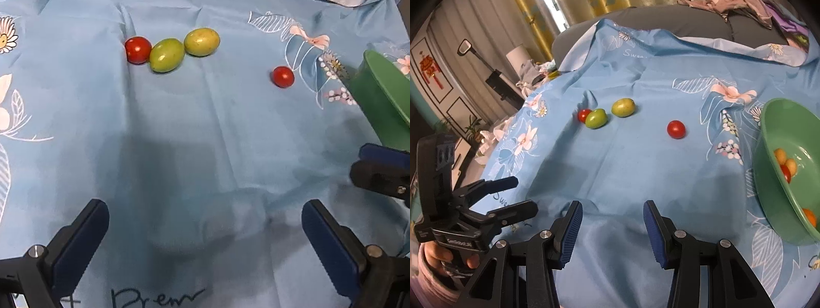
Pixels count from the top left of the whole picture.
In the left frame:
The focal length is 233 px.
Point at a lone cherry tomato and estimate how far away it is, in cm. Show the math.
Pixel: (283, 76)
Edge pixels: (276, 67), (289, 87)
Apparent size = √((289 − 276)² + (87 − 67)²) = 24 px
Physical size ≈ 3.0 cm
Distance from the camera = focal length × physical size ÷ apparent size = 233 × 3.0 ÷ 24 = 29.1 cm
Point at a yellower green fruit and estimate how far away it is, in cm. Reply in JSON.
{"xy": [202, 41], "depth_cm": 25.4}
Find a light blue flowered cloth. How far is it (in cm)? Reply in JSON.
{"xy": [215, 134], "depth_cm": 21.3}
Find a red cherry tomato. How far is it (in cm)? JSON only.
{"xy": [138, 50], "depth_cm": 22.1}
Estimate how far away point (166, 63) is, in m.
0.225
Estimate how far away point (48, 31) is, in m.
0.204
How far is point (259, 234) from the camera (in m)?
0.139
